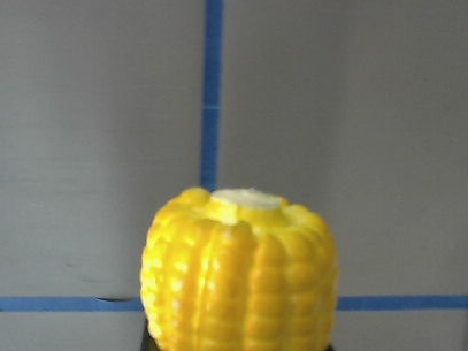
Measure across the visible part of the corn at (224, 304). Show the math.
Physical span ≈ 4.4 cm
Edges: (144, 304), (334, 304)
Apparent span = 334 - 144 = 190 px
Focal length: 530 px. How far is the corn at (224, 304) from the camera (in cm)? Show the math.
Depth = focal length * physical span / apparent span = 530 * 4.4 / 190 = 12.3 cm
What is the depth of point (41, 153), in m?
0.294
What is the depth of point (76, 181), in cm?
29.9
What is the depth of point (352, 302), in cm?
32.1
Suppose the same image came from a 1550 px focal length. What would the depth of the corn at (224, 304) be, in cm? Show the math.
Depth = focal length * physical span / apparent span = 1550 * 4.4 / 190 = 35.9 cm
